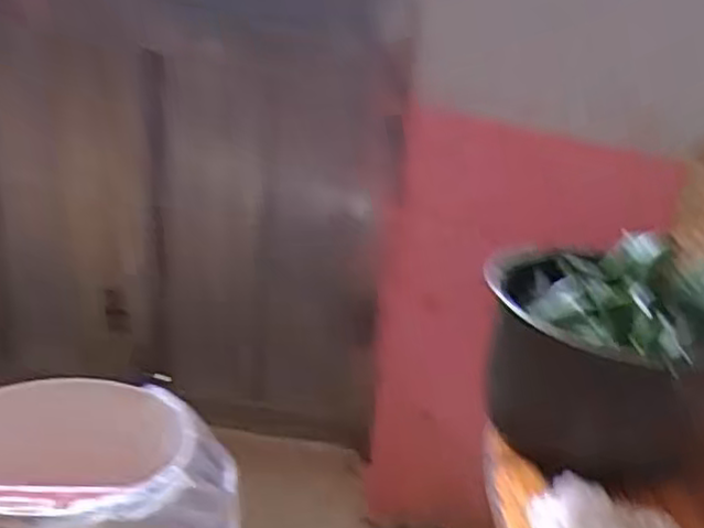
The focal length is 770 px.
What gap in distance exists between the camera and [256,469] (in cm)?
161.7

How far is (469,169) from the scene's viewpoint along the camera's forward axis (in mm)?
1376

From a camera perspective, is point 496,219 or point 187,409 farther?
point 496,219

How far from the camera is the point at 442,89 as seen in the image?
1848mm

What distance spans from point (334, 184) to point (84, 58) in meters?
0.607

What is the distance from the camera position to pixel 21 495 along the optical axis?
110.2 cm

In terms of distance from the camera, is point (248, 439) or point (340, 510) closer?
point (340, 510)

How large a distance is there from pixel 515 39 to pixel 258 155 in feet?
2.081

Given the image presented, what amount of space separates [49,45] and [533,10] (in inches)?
36.39

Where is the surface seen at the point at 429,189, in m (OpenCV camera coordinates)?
(0.151, -0.141, 1.494)

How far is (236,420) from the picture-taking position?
1759 millimetres

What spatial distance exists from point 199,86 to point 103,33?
7.27 inches

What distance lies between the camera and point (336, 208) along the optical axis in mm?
2048

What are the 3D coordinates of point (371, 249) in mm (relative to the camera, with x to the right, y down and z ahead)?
(59, -35, 2021)

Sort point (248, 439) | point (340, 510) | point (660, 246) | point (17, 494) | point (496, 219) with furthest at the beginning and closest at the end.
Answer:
point (248, 439) → point (340, 510) → point (496, 219) → point (17, 494) → point (660, 246)

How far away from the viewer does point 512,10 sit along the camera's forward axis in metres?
1.494

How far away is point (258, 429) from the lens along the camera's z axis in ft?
5.780

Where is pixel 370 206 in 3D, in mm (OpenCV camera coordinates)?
(59, -145, 2074)

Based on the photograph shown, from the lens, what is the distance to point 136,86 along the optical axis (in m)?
1.754

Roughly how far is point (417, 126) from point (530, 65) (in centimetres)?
31.7

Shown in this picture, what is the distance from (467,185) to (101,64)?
31.17 inches

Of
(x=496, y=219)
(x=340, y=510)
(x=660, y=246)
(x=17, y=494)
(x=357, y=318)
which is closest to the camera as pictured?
(x=660, y=246)

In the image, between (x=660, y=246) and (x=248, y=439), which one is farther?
(x=248, y=439)
